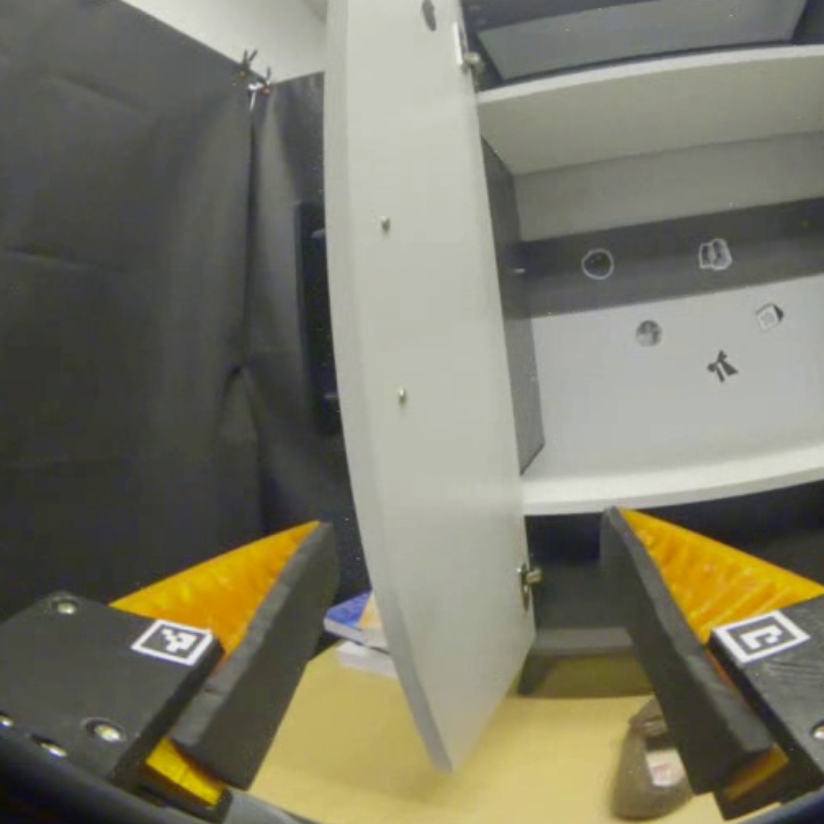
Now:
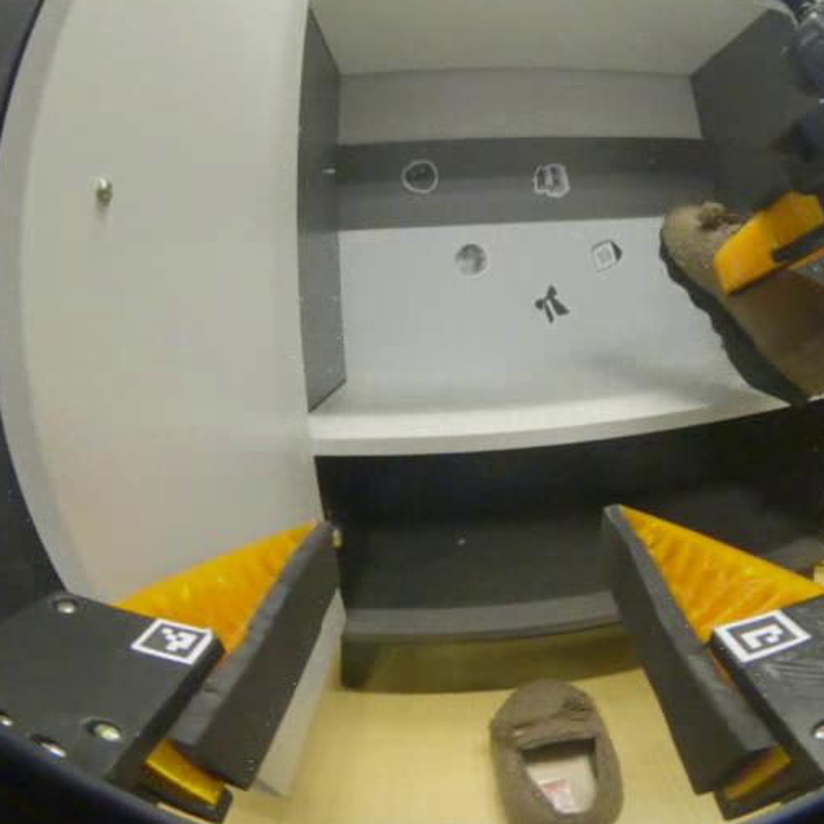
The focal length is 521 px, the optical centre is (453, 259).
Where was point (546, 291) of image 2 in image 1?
[717, 356]
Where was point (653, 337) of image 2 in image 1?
[815, 392]
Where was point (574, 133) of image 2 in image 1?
[730, 206]
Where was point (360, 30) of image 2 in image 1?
[524, 139]
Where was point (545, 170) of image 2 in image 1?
[708, 246]
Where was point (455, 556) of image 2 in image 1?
hidden
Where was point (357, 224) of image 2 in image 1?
[546, 311]
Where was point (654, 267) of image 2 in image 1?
[814, 325]
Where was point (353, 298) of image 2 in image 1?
[548, 377]
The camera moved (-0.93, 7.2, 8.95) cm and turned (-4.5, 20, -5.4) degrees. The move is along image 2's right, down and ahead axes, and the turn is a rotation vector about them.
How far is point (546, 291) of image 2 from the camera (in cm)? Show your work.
Same point in image 1: (717, 356)
Lens distortion: too large to triangulate
Depth by eye ≈ 62.9 cm
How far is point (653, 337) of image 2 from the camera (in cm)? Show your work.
Same point in image 1: (815, 392)
Lens distortion: too large to triangulate
Depth by eye ≈ 63.1 cm
